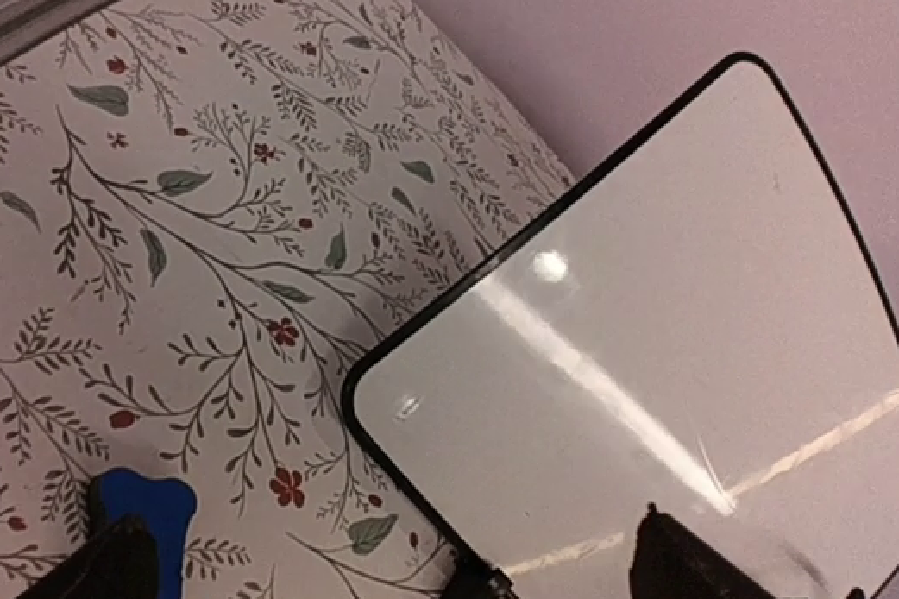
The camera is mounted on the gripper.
How far must the arm move sideways so the gripper is aligned with the blue eraser? Report lengths in mm. Roughly is fine. left: 83mm
Is the blue eraser beyond where the jaws end up after a 100mm advance along their pointing direction? True or false? false
